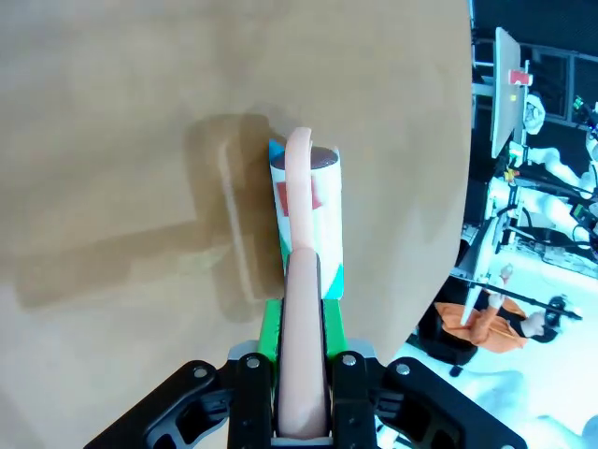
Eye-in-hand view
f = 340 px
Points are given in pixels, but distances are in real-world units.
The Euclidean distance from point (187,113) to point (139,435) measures 5 inches.
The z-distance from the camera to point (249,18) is 6 inches.
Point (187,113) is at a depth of 6 inches.
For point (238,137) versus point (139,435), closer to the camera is point (139,435).
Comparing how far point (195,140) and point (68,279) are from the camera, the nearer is point (68,279).
